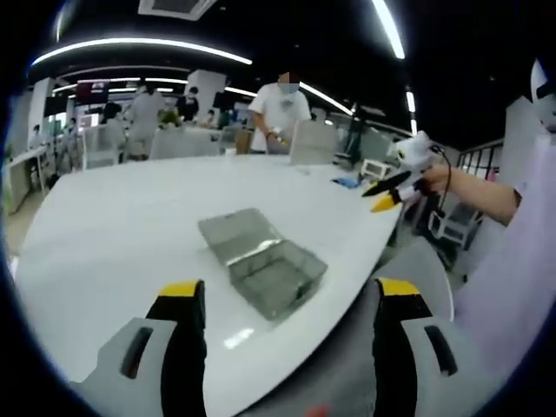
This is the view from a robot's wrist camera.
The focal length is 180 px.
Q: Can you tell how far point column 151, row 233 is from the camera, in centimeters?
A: 37.2 centimeters
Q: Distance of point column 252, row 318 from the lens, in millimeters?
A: 257 millimeters
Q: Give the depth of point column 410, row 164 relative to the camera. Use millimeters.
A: 309 millimeters
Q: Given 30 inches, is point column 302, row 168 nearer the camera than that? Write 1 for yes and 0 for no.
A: 0
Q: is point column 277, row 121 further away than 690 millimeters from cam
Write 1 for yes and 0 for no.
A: 1
